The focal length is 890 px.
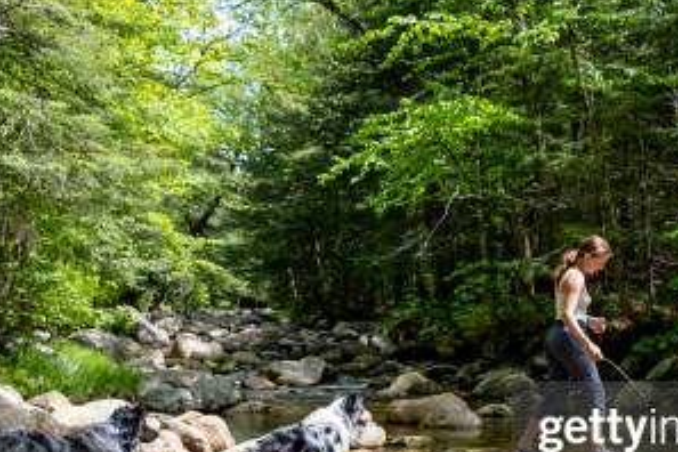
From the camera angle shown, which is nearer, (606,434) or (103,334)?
(606,434)

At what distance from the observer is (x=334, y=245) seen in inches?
1202

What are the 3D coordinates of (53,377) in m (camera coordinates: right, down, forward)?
(-4.47, 2.40, 14.07)

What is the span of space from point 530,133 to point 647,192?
11.0 feet

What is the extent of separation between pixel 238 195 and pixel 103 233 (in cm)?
1602

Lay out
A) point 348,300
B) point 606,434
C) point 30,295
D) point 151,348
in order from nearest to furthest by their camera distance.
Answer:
point 606,434 < point 30,295 < point 151,348 < point 348,300

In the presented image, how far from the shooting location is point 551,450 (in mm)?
9393

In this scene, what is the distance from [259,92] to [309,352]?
10.2 m

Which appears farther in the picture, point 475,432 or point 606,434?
point 475,432

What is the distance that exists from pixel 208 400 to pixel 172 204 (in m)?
16.0

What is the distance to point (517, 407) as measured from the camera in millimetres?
13918

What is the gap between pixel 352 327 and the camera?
30321mm

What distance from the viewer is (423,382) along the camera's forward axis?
16.5 metres

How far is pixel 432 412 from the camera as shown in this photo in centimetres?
1339

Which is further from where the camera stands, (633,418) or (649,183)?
(649,183)

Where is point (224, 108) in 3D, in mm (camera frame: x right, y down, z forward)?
(-3830, -3934, 30708)

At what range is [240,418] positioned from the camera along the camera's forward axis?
14.6 meters

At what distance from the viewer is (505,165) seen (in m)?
17.4

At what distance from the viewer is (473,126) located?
51.4 ft

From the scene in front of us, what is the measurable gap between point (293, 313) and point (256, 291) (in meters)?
5.60

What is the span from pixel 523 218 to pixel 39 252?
9726mm

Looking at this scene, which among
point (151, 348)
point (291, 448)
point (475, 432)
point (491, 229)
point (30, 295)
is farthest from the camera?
point (151, 348)

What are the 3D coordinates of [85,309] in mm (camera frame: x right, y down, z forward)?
(-5712, 1908, 20324)
